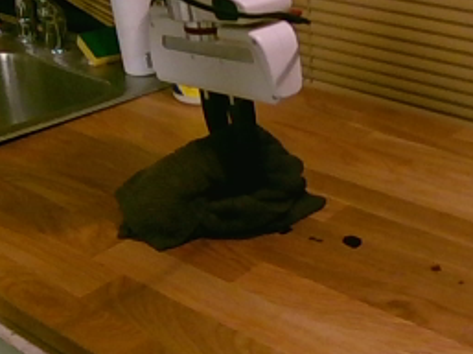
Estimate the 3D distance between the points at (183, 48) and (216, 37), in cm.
6.4
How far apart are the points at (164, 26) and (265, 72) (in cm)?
15.5
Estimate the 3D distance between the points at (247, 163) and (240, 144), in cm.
2.6
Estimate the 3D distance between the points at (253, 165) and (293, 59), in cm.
14.8
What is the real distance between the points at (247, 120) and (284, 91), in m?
0.087
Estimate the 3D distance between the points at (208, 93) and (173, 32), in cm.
7.0
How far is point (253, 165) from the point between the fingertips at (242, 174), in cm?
2.1
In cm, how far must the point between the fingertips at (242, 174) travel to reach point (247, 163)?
2.5
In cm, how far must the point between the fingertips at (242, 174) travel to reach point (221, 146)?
3.8
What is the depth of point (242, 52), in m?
0.698
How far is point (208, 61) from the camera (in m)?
0.735
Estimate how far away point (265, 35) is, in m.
0.664
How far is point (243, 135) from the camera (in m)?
0.764
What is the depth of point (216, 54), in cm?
72.5
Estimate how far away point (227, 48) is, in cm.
71.1
